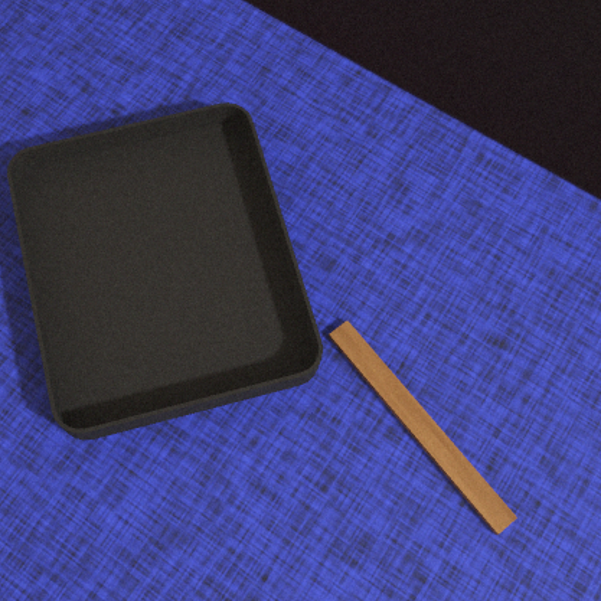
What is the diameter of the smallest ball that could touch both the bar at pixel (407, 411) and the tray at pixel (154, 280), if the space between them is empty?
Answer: 0.5 cm
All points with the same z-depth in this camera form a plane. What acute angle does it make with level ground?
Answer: 20°
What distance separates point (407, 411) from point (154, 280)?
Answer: 10.9 cm
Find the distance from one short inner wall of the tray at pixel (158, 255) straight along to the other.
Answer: 11.6 cm
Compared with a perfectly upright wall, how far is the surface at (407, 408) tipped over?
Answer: 90°
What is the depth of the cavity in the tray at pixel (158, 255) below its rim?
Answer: 1.3 cm
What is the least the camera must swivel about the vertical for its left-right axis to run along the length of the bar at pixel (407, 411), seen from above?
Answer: 51°
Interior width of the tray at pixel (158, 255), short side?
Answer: 9.8 cm
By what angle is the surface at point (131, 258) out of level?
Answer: 0°
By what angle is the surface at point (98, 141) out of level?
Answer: 89°
